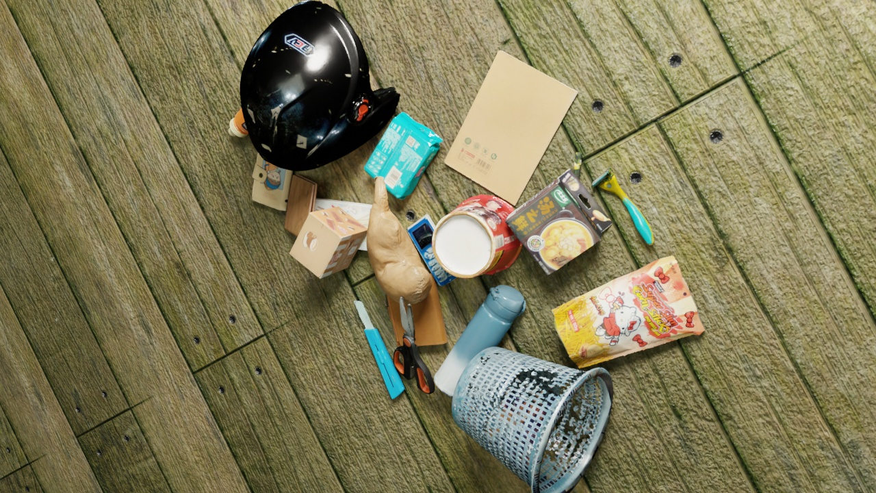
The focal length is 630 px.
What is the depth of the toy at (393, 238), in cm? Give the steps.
Opposite edges: (374, 187), (428, 296)
True size: about 21.0 cm
Size in pixels = sqrt((428 - 374)^2 + (296 - 187)^2) = 122 px
Depth = focal length * true size / size in pixels = 630 * 21.0 / 122 = 108.4 cm
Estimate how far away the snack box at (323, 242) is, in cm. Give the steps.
Opposite edges: (346, 212), (311, 272)
True size: about 12.5 cm
Size in pixels = sqrt((346 - 311)^2 + (272 - 212)^2) = 69 px
Depth = focal length * true size / size in pixels = 630 * 12.5 / 69 = 114.1 cm
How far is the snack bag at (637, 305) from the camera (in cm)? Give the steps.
Opposite edges: (560, 339), (690, 291)
True size: about 21.8 cm
Size in pixels = sqrt((690 - 560)^2 + (339 - 291)^2) = 139 px
Depth = focal length * true size / size in pixels = 630 * 21.8 / 139 = 98.8 cm
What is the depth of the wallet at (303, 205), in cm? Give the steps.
Opposite edges: (305, 177), (295, 236)
True size: about 11.3 cm
Size in pixels = sqrt((305 - 295)^2 + (236 - 177)^2) = 60 px
Depth = focal length * true size / size in pixels = 630 * 11.3 / 60 = 118.7 cm
